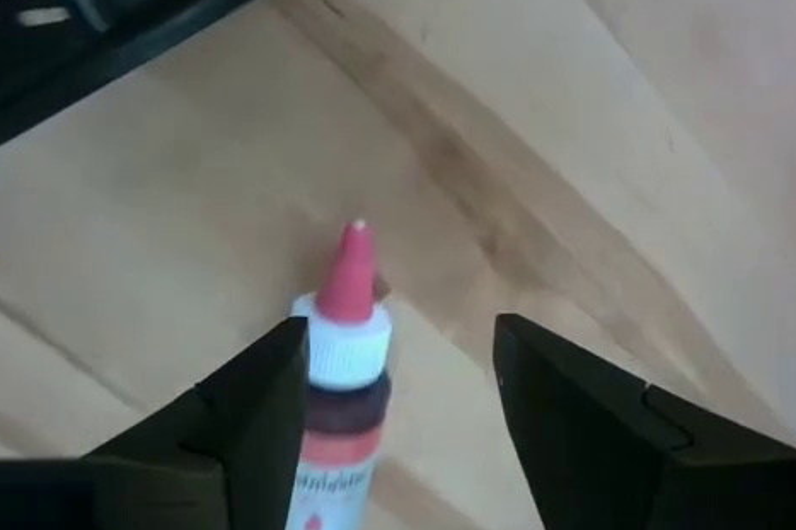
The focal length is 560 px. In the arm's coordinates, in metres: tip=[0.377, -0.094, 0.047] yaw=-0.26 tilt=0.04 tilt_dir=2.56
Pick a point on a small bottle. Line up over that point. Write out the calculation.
Small bottle: at (348, 317)
Going straight down, the gripper lands at: (406, 251)
Offset right in the image ≈ -0.016 m
Offset up in the image ≈ -0.010 m
Image right, in the arm's axes = (cos(yaw), sin(yaw)) = (cos(-0.26), sin(-0.26)) = (0.966, -0.257)
Image up, in the arm's axes = (-sin(yaw), cos(yaw)) = (0.257, 0.966)
Move = offset right × image right + offset up × image up = -0.016 × (0.966, -0.257) + (-0.010) × (0.257, 0.966) = (-0.018, -0.006) m
New position = tip + move = (0.377, -0.094) + (-0.018, -0.006) = (0.359, -0.100) m
Length of the move = √((-0.018)² + (-0.006)²) = 0.019 m
Lined up before the move (within 0.02 m)? 0.019 < 0.02, so yes
